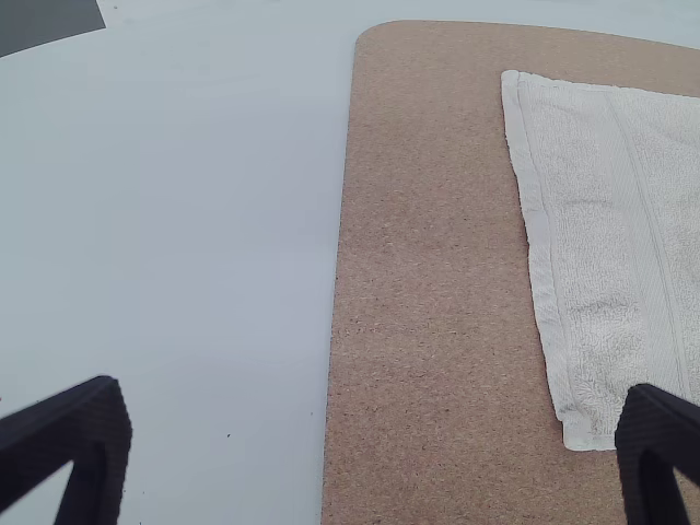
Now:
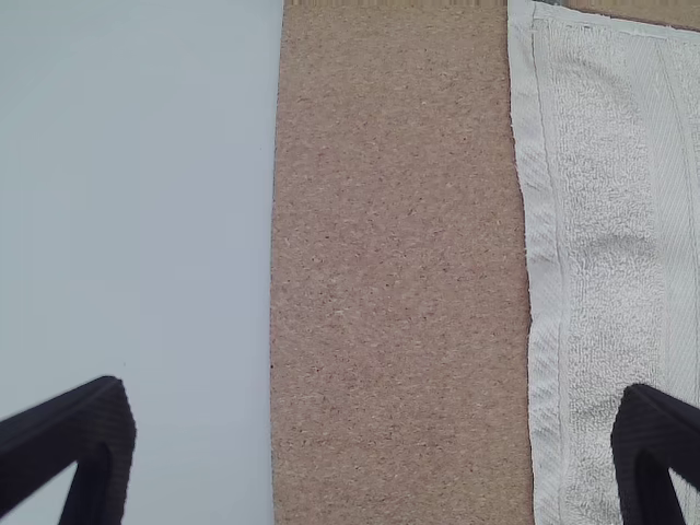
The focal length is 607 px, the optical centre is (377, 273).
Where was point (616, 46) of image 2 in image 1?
[576, 98]
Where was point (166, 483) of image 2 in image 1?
[233, 372]
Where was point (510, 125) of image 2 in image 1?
[505, 140]
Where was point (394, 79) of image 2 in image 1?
[427, 115]
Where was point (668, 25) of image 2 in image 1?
[614, 85]
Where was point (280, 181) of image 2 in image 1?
[349, 168]
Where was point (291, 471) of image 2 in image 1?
[346, 355]
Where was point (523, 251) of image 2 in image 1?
[519, 208]
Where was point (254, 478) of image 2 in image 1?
[313, 363]
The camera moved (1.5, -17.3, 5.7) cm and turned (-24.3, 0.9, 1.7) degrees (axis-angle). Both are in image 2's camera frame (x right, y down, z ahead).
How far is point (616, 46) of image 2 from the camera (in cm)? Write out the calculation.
Same point in image 1: (576, 98)
Lens distortion: too large to triangulate
Depth by eye ≈ 25.7 cm
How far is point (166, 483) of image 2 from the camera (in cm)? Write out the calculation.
Same point in image 1: (233, 372)
Lens distortion: too large to triangulate
Depth by eye ≈ 24.6 cm
